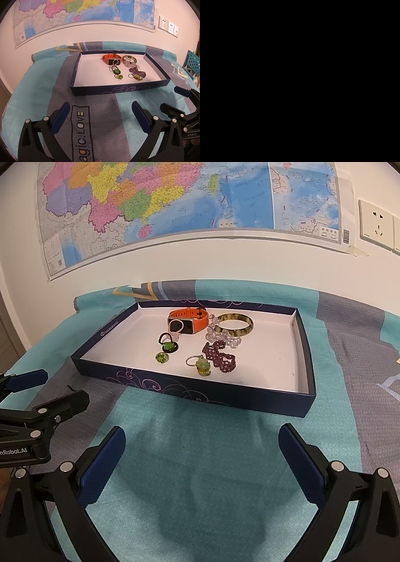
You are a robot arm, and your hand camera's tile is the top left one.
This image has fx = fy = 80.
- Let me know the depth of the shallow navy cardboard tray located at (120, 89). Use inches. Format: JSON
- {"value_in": 6.7}
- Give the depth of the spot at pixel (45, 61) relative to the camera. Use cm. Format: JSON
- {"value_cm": 31.2}
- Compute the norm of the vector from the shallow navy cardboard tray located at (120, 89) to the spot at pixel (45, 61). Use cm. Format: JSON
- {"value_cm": 37.8}
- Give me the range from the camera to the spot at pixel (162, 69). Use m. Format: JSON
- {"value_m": 0.212}
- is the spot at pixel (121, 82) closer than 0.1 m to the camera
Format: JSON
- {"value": false}
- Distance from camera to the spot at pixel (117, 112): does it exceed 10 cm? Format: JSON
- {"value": true}
